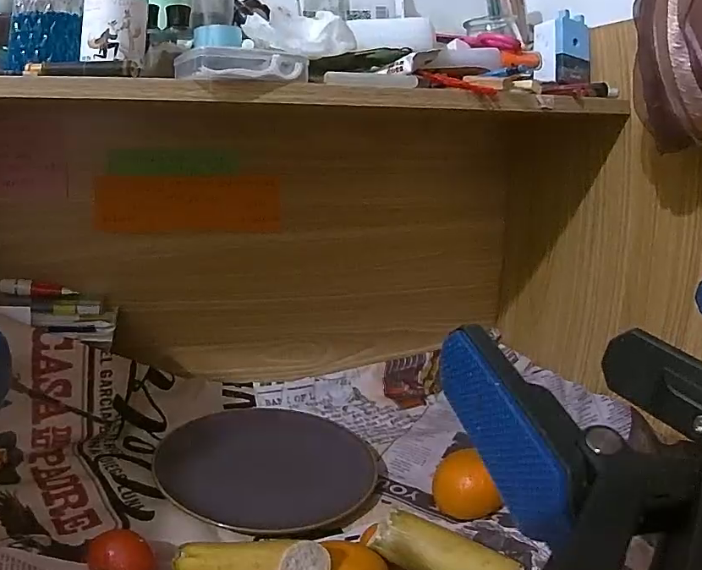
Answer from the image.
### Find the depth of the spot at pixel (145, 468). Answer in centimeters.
Roughly 42.6 cm.

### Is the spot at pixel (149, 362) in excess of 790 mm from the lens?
no

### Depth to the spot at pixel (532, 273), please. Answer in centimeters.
Around 64.7 cm.

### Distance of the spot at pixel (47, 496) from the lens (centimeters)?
Estimated at 35.3 cm.

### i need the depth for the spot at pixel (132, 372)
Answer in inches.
I'd estimate 18.3 in.

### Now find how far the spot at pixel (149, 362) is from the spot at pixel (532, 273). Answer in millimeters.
Straight line: 480 mm.

